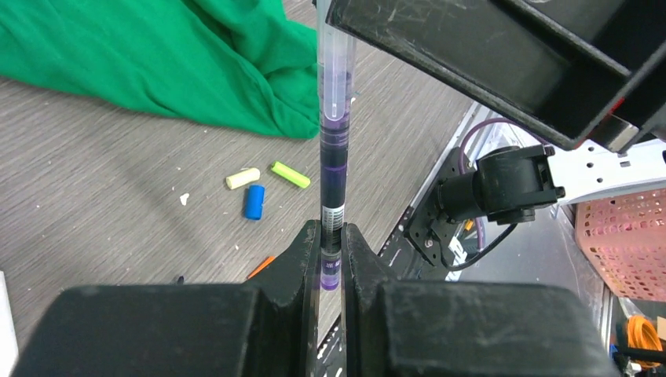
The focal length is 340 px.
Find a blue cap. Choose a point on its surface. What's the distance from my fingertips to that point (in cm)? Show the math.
Where the fingertips would meet: at (327, 231), depth: about 14.9 cm
Blue cap: at (255, 192), depth: about 31.9 cm
Ahead = object depth - fingertip depth = 31.9 - 14.9 = 17.0 cm
Right of the fingertips: about -7.0 cm
Down from the fingertips: about -1.7 cm
Total distance = sqrt(ahead^2 + right^2 + down^2) = sqrt(17.0^2 + (-7.0)^2 + (-1.7)^2) = 18.5 cm
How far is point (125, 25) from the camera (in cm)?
27.7
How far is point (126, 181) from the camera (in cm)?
27.0
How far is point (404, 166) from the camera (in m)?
0.467
